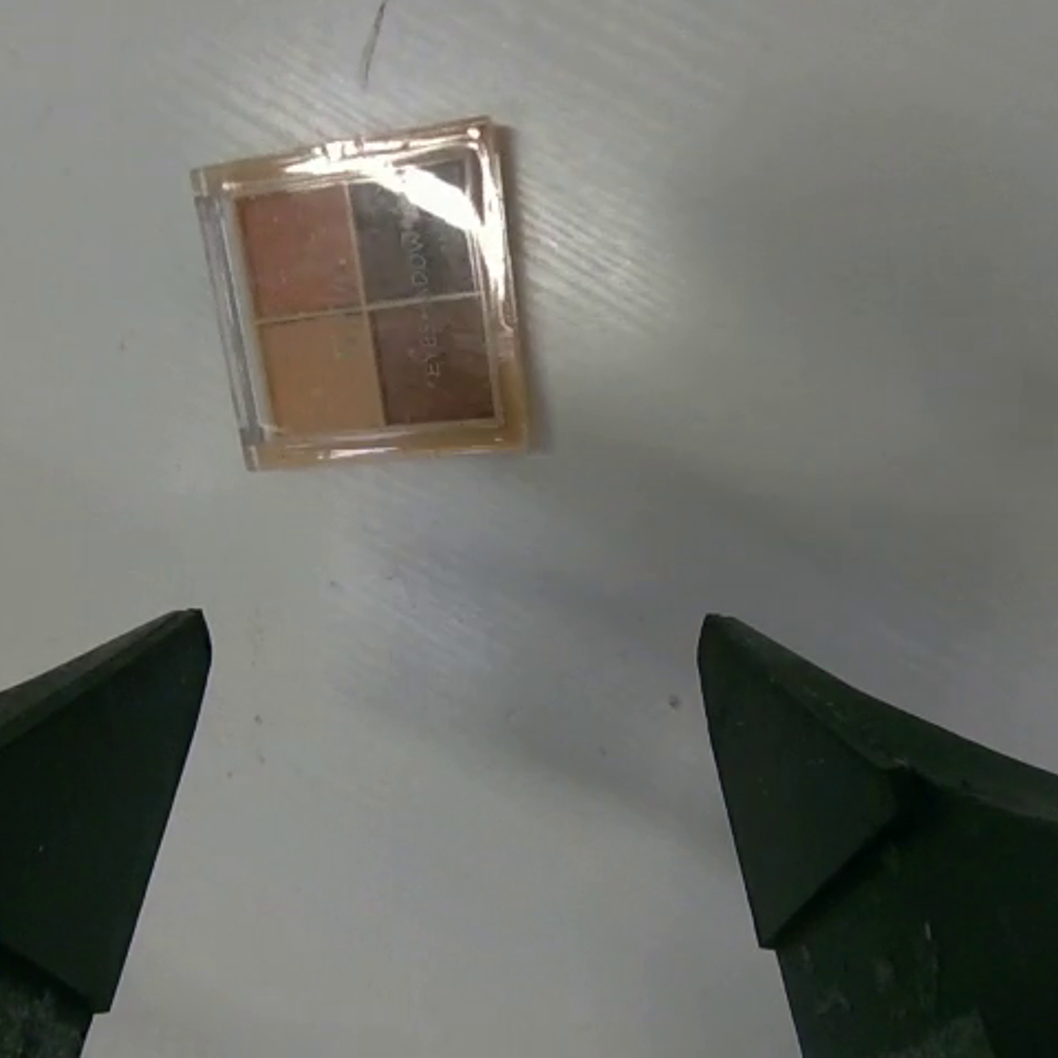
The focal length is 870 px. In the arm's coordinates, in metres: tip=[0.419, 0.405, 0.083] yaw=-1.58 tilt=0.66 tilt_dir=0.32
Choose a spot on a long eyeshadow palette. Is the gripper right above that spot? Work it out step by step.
Long eyeshadow palette: pixel (358, 252)
Spot straight below the gripper: (520, 546)
Gap right in the picture ≈ -0.035 m
Gap up in the picture ≈ 0.066 m
Picture right, in the arm's axes = (cos(yaw), sin(yaw)) = (cos(-1.58), sin(-1.58)) = (-0.009, -1.000)
Picture up, in the arm's axes = (-sin(yaw), cos(yaw)) = (1.000, -0.009)
Move = gap right × picture right + gap up × picture up = -0.035 × (-0.009, -1.000) + 0.066 × (1.000, -0.009) = (0.066, 0.034) m
Target = tip + move = (0.419, 0.405) + (0.066, 0.034) = (0.485, 0.439) m
Distance to move = √(0.066² + 0.034²) = 0.074 m
Lined up (within 0.02 m)? 0.074 ≥ 0.02, so no
